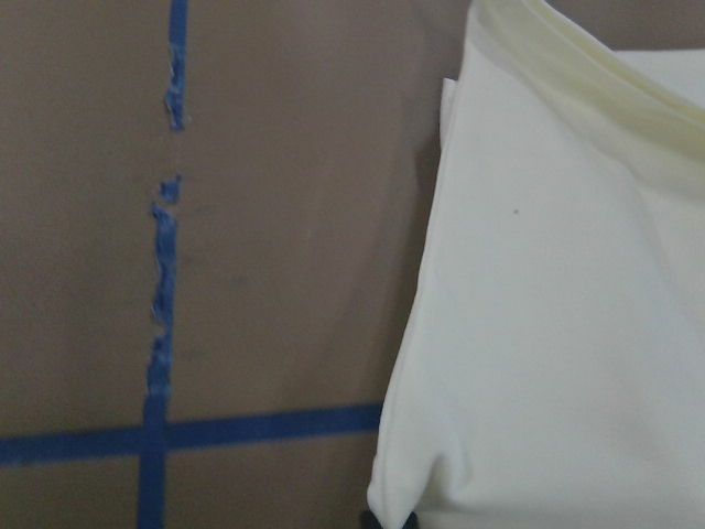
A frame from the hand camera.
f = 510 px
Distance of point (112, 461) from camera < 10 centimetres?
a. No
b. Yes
a

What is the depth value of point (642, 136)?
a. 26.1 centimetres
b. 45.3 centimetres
a

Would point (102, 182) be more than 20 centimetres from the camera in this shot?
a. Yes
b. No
a

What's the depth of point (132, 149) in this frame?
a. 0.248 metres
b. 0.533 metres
a

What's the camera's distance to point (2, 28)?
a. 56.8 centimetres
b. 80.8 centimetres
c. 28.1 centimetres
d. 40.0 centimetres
c

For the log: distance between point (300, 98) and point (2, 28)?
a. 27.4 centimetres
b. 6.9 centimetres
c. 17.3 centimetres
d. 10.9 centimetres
c

